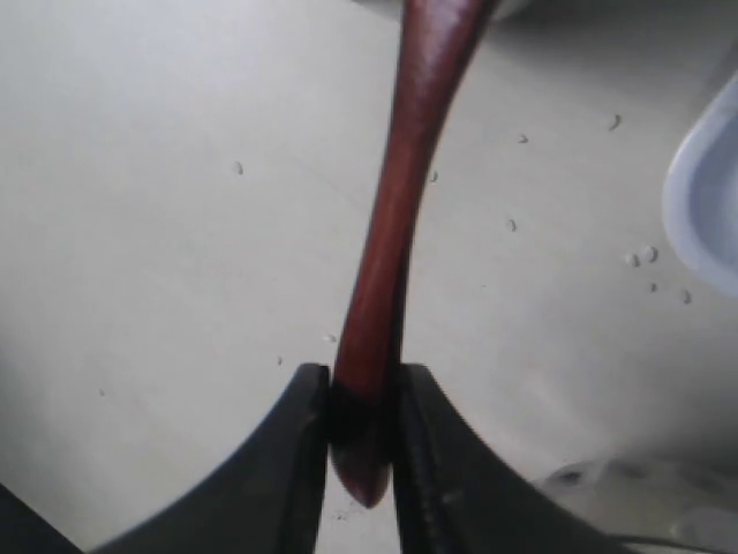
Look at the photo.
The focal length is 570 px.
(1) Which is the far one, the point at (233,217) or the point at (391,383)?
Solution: the point at (233,217)
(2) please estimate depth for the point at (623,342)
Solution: 18.1 centimeters
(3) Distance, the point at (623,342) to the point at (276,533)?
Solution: 15.0 centimeters
